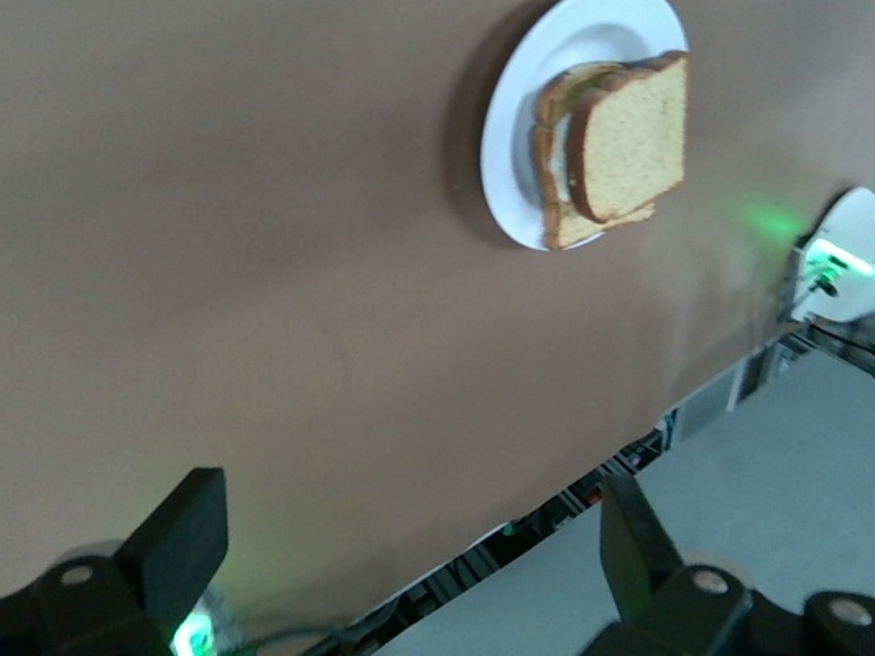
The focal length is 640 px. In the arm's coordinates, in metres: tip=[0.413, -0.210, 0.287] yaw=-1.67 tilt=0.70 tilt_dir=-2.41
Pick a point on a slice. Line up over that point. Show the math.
Slice: pixel (634, 129)
Going straight down, the gripper lands at: (175, 164)
Error right in the picture ≈ 0.318 m
Error up in the picture ≈ -0.025 m, after correcting for the viewing angle (in raw pixels, the point is above the landing spot)
Picture right, in the arm's axes = (cos(yaw), sin(yaw)) = (cos(-1.67), sin(-1.67)) = (-0.099, -0.995)
Picture up, in the arm's axes = (-sin(yaw), cos(yaw)) = (0.995, -0.099)
Move = error right · picture right + error up · picture up = 0.318 · (-0.099, -0.995) + (-0.025) · (0.995, -0.099) = (-0.056, -0.314) m
Target = tip + move = (0.413, -0.210) + (-0.056, -0.314) = (0.357, -0.524) m
Length of the move = √((-0.056)² + (-0.314)²) = 0.319 m
Lined up before moving (within 0.02 m)? 0.319 ≥ 0.02, so no
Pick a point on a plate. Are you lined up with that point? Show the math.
Plate: pixel (509, 163)
Going straight down, the gripper lands at: (175, 164)
Error right in the picture ≈ 0.229 m
Error up in the picture ≈ -0.045 m
Picture right, in the arm's axes = (cos(yaw), sin(yaw)) = (cos(-1.67), sin(-1.67)) = (-0.099, -0.995)
Picture up, in the arm's axes = (-sin(yaw), cos(yaw)) = (0.995, -0.099)
Move = error right · picture right + error up · picture up = 0.229 · (-0.099, -0.995) + (-0.045) · (0.995, -0.099) = (-0.067, -0.223) m
Target = tip + move = (0.413, -0.210) + (-0.067, -0.223) = (0.346, -0.433) m
Length of the move = √((-0.067)² + (-0.223)²) = 0.233 m
Lined up (within 0.02 m)? 0.233 ≥ 0.02, so no
